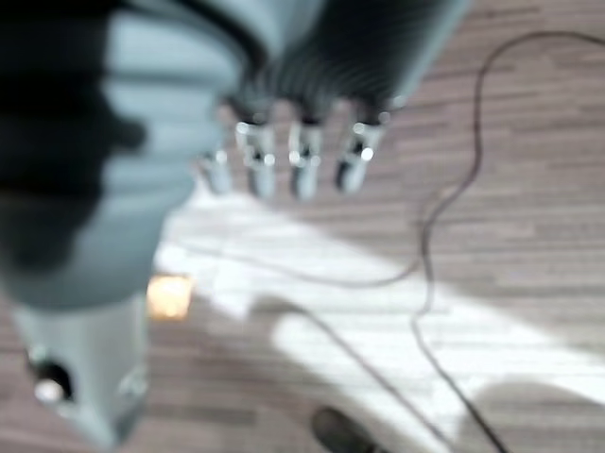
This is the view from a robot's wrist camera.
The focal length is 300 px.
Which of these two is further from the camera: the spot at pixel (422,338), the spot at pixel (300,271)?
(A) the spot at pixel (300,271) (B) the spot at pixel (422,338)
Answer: A
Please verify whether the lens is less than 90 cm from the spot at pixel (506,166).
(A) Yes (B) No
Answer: A
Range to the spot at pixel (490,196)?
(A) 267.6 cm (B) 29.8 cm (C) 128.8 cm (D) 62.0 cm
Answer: D
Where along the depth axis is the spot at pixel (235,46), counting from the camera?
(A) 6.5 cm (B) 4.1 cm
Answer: A
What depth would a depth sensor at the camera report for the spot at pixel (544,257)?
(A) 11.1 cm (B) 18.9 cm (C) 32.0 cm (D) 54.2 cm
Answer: D
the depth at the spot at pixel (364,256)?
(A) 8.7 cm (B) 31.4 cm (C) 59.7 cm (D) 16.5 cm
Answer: C
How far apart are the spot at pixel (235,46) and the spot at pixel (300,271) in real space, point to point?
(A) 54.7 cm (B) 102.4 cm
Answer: A
